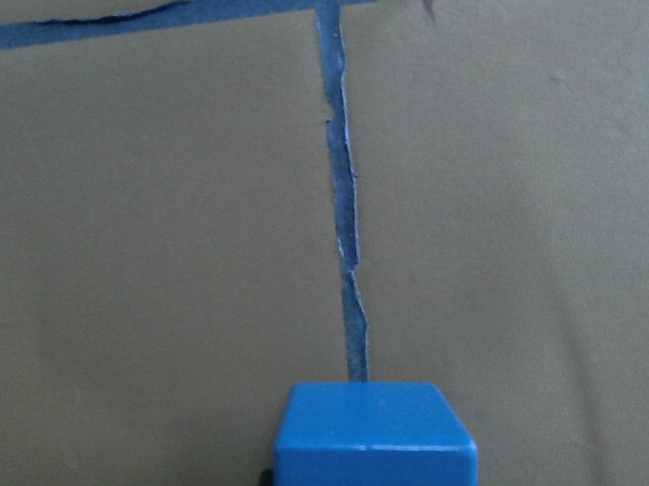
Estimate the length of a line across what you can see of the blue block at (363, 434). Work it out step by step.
Actual size ~ 4.6 cm
Endpoints: (279, 434), (467, 434)
Size in pixels = 467 - 279 = 188 px
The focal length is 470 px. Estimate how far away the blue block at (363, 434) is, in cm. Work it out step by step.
Depth = focal length * actual size / size in pixels = 470 * 4.6 / 188 = 11.5 cm
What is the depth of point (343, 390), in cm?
15.2
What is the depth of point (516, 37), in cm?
17.1
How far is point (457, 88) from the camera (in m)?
0.17
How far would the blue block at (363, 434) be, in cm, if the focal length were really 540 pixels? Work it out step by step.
Depth = focal length * actual size / size in pixels = 540 * 4.6 / 188 = 13.2 cm
